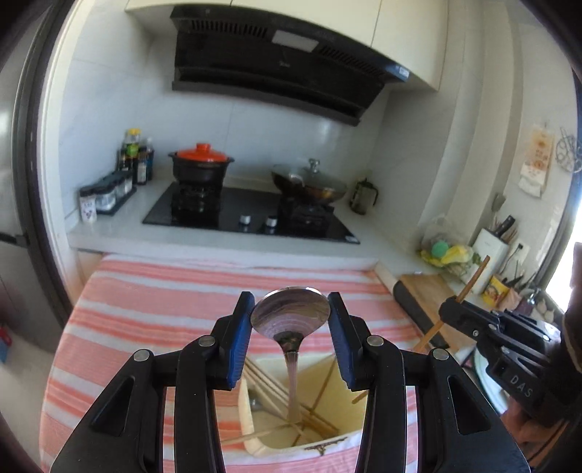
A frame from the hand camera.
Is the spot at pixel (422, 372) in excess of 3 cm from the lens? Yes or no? yes
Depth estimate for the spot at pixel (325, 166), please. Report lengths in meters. 1.129 m
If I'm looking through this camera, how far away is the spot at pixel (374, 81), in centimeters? 74.5 cm
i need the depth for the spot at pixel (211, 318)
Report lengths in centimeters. 43.3 cm
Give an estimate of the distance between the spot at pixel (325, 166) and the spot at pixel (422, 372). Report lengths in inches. 45.8 in
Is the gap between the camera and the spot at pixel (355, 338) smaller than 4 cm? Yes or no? no
